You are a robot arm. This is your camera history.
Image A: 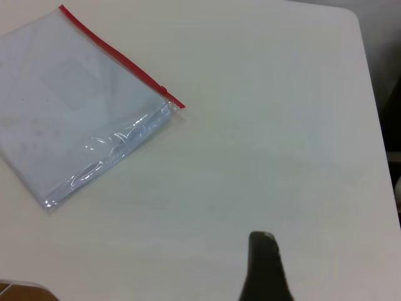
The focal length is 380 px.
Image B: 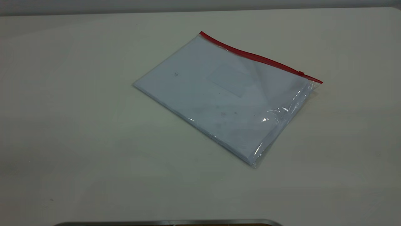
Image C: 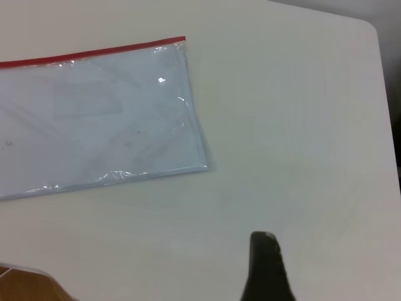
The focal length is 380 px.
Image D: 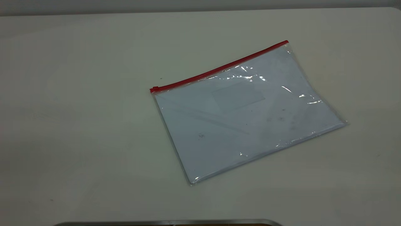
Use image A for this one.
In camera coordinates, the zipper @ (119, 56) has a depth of 0.616 m.
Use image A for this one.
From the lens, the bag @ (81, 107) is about 0.562 m away.
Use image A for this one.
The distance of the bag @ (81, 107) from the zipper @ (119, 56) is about 0.114 m.
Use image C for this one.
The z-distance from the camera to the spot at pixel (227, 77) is 0.610 m.
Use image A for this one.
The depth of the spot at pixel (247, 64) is 0.629 m.
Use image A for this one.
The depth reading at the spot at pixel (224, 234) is 0.478 m.
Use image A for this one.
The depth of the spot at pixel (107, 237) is 0.466 m.
